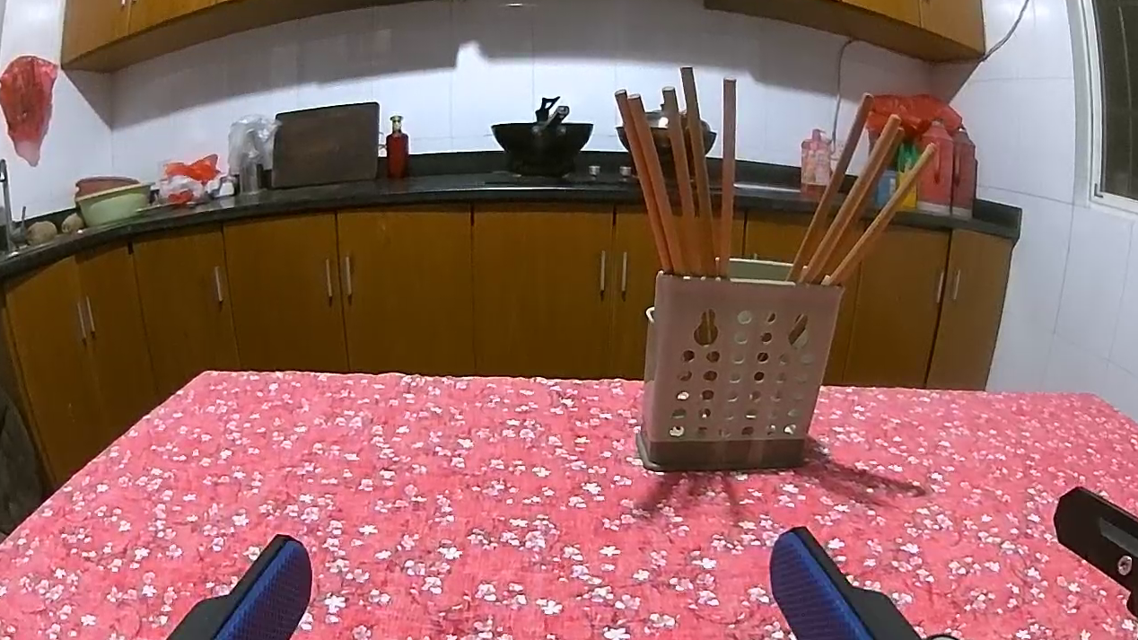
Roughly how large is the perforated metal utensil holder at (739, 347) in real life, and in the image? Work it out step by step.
Actual size: about 15.6 cm
Edge pixels: (730, 469), (749, 260)
Size in pixels = sqrt((749 - 730)^2 + (469 - 260)^2) = 210 px
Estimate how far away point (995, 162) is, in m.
1.496
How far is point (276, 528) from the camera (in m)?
0.317
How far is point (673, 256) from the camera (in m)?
0.327
